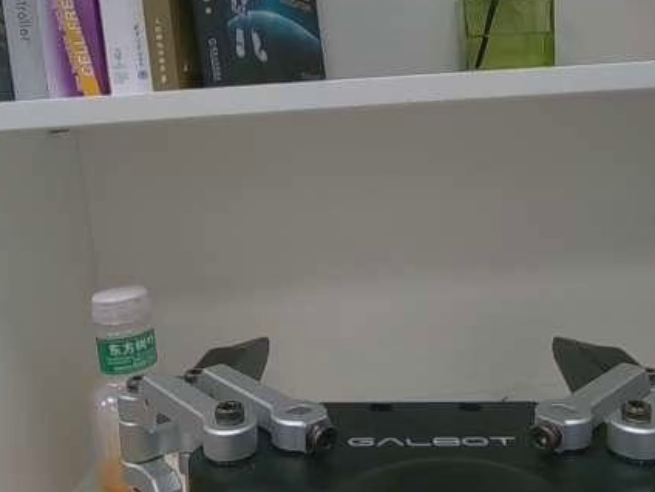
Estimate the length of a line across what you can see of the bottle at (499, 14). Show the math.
Actual size: about 9.0 cm
Edge pixels: (462, 16), (553, 12)
Apparent size = sqrt((553 - 462)^2 + (16 - 12)^2) = 91 px
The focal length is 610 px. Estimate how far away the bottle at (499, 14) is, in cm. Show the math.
Depth = focal length * actual size / apparent size = 610 * 9.0 / 91 = 60.3 cm
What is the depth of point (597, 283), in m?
0.689
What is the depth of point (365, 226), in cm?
66.1
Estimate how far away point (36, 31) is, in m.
0.452
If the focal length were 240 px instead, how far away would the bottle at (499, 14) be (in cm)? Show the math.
Depth = focal length * actual size / apparent size = 240 * 9.0 / 91 = 23.7 cm
